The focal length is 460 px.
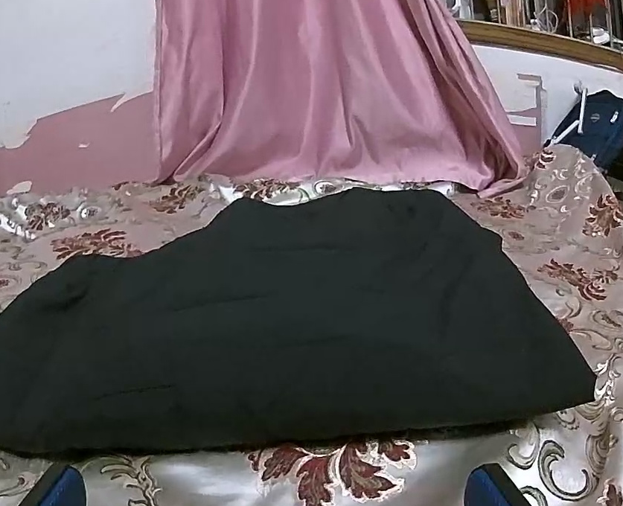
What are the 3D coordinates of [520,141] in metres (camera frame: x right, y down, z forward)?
(0.716, -0.409, 1.436)

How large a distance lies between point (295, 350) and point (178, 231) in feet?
1.993

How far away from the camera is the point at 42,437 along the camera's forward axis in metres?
0.293

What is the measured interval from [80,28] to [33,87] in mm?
279

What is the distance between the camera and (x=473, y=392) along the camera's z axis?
0.265m

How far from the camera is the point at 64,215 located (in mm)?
1157

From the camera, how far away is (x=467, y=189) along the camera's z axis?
122.3cm

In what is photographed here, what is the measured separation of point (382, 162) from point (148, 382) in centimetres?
118.2

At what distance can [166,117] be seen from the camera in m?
1.276

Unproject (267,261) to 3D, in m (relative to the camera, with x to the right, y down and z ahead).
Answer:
(-0.034, 0.007, 0.360)

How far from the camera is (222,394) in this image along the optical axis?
0.912 feet

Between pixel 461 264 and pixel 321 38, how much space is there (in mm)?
1147

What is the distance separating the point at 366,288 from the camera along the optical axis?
12.93 inches

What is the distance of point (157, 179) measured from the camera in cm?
135.5

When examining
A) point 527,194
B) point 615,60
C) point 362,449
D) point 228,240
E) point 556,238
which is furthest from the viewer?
point 615,60

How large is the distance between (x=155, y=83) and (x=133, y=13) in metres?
0.335

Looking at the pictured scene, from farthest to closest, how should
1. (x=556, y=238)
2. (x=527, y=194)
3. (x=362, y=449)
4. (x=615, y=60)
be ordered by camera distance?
(x=615, y=60) > (x=527, y=194) > (x=556, y=238) > (x=362, y=449)

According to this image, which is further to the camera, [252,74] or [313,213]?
[252,74]

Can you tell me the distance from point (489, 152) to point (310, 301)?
3.842 ft

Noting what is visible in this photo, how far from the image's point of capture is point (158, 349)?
0.967 ft

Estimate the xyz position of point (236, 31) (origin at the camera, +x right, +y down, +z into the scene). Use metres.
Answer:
(-0.205, -0.674, 1.253)

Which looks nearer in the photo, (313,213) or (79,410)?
(79,410)
